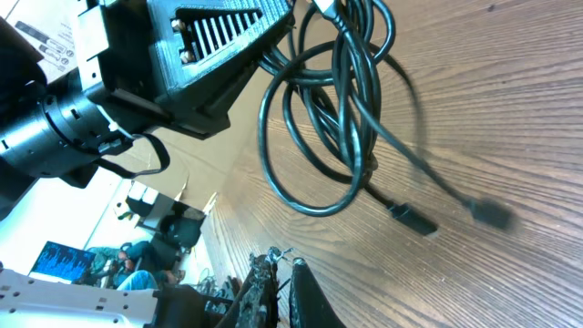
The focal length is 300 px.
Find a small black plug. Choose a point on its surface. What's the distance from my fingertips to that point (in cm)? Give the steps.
Where the fingertips would meet: at (288, 271), depth: about 9.5 cm
Small black plug: at (490, 213), depth: about 27.7 cm
Forward = object depth - fingertip depth = 27.7 - 9.5 = 18.2 cm
Right of the fingertips: about 19.0 cm
Down from the fingertips: about 1.3 cm
Distance = sqrt(forward^2 + right^2 + down^2) = sqrt(18.2^2 + 19.0^2 + 1.3^2) = 26.3 cm
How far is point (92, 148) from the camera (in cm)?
19.0
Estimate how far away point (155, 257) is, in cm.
323.8
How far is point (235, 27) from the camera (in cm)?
16.2
